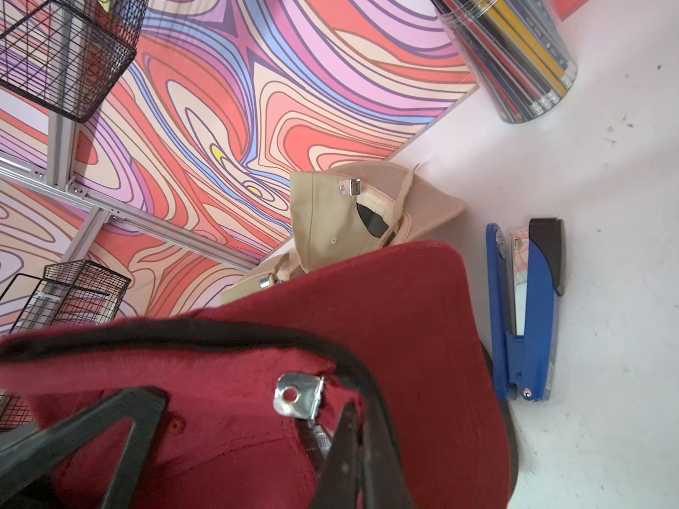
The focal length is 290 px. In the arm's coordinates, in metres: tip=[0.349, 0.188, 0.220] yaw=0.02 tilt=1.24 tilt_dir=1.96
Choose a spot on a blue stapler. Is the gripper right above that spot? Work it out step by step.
Blue stapler: pixel (526, 308)
Spot straight below the gripper: (563, 449)
Offset right in the picture ≈ 0.013 m, ignoring height (the point only appears left of the landing spot because of the viewpoint)
Offset up in the picture ≈ 0.094 m
Picture right, in the arm's axes = (cos(yaw), sin(yaw)) = (cos(0.02), sin(0.02)) = (1.000, 0.020)
Picture up, in the arm's axes = (-sin(yaw), cos(yaw)) = (-0.020, 1.000)
Move = offset right × picture right + offset up × picture up = 0.013 × (1.000, 0.020) + 0.094 × (-0.020, 1.000) = (0.011, 0.094) m
Goal = tip + move = (0.349, 0.188) + (0.011, 0.094) = (0.360, 0.282) m
Distance to move = √(0.011² + 0.094²) = 0.095 m
Lined up (within 0.02 m)? 0.095 ≥ 0.02, so no
